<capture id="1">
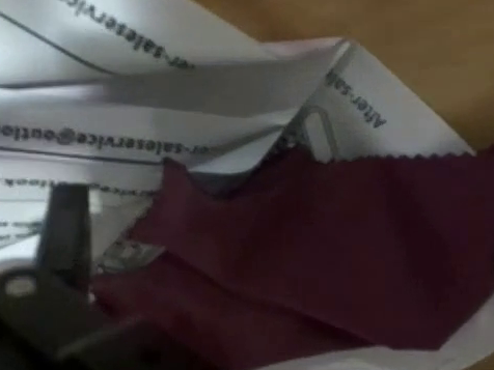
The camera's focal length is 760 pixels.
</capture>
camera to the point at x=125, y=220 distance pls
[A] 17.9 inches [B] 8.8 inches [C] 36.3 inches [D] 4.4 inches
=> B
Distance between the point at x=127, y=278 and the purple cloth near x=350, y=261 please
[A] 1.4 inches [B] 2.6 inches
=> B
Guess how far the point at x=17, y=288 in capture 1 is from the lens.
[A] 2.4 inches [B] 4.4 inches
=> B
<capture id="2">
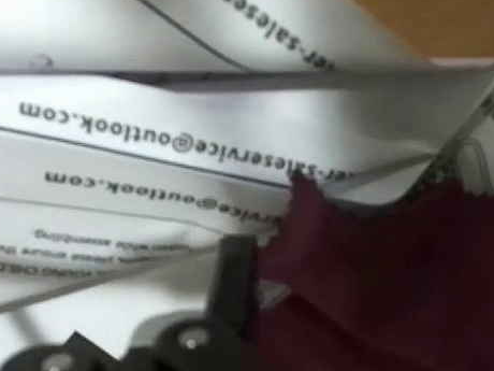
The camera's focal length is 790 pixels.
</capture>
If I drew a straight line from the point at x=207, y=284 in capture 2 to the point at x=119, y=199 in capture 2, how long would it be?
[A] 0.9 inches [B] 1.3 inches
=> B
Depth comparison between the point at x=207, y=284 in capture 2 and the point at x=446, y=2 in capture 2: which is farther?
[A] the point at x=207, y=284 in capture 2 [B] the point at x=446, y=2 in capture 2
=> A
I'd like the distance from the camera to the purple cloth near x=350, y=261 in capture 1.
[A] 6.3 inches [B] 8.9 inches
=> B
